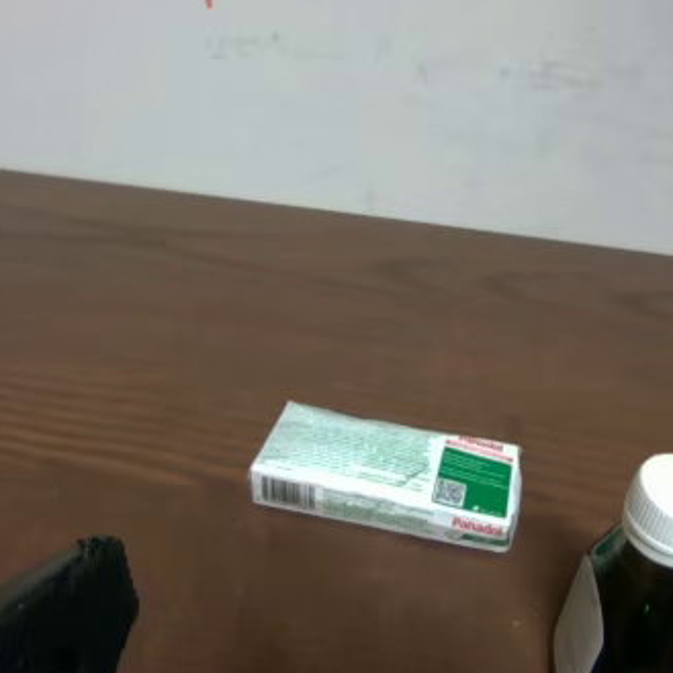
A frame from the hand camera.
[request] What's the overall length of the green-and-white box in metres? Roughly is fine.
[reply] 0.12
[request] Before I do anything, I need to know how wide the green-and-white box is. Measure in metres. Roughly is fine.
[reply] 0.05
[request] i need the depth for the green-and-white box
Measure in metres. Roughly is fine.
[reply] 0.30
